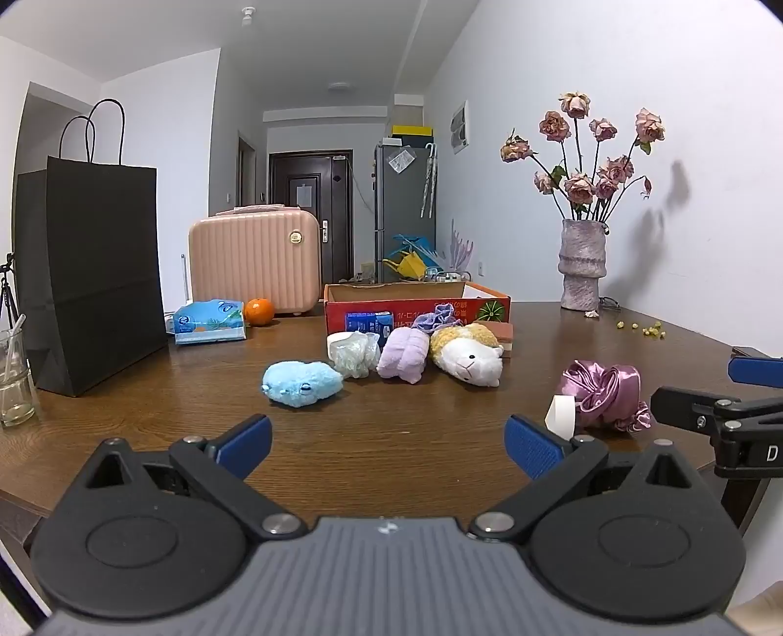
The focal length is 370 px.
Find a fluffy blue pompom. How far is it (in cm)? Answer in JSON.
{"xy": [297, 385], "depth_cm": 36.8}
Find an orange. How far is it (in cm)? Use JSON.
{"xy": [259, 312], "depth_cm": 71.7}
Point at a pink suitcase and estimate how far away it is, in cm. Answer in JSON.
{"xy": [262, 255], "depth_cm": 76.2}
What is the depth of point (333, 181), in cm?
477.1
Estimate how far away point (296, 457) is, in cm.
28.9
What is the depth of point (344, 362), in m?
0.439
